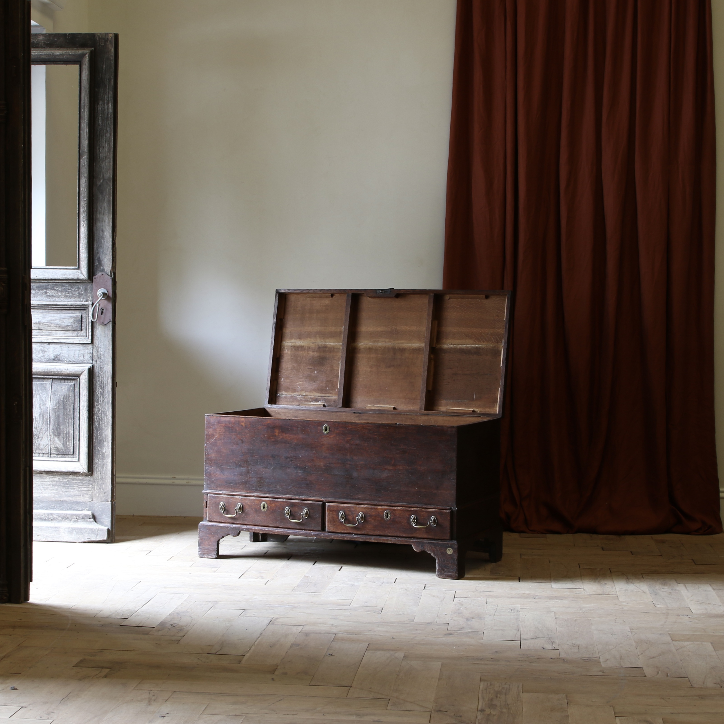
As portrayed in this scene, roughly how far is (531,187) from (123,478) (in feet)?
8.29

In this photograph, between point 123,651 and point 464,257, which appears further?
point 464,257

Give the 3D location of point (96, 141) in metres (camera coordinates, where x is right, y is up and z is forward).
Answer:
(-1.19, 0.99, 3.83)

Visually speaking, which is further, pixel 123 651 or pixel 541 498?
pixel 541 498

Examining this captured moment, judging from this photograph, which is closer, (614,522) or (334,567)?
(334,567)

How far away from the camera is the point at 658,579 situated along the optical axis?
327cm

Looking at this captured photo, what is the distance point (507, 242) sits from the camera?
13.4 ft

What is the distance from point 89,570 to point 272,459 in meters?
0.83

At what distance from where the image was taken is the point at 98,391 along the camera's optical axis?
385 centimetres

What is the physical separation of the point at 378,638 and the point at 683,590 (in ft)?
4.04

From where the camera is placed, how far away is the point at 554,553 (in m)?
3.66

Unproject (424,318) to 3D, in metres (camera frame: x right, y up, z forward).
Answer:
(0.27, 0.19, 3.78)

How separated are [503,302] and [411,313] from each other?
1.36 ft

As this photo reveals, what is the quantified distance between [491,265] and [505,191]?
0.36 meters

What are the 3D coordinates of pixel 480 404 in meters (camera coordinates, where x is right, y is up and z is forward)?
(0.50, -0.18, 3.60)

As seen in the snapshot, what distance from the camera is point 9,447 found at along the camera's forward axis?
288 centimetres

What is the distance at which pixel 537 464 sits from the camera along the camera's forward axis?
4113mm

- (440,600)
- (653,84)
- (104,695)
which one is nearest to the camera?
(104,695)

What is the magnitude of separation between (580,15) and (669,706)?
3139 mm

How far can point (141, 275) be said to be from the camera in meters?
4.44

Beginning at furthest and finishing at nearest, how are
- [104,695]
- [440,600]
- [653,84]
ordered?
[653,84]
[440,600]
[104,695]

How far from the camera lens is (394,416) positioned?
3.70 metres

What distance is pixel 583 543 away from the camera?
384 centimetres
